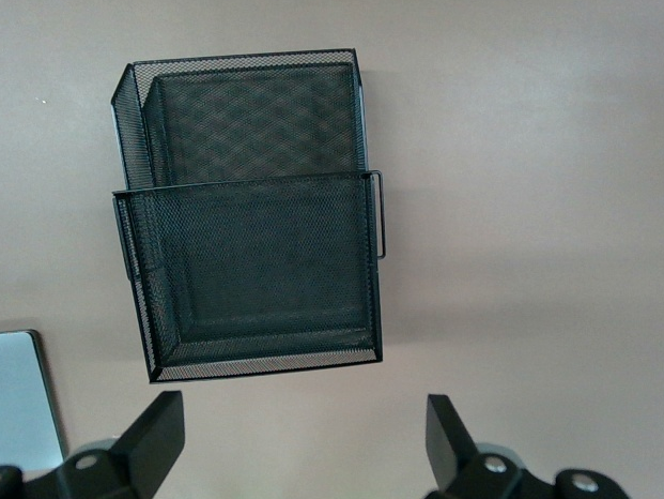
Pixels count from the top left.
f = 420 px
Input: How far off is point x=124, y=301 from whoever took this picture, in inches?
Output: roughly 22 in
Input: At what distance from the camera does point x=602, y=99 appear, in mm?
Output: roughly 540 mm
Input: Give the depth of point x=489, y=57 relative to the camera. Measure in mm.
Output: roughly 525 mm
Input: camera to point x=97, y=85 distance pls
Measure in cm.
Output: roughly 51 cm
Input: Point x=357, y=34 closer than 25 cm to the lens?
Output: no
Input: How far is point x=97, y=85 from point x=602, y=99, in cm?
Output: roughly 65 cm
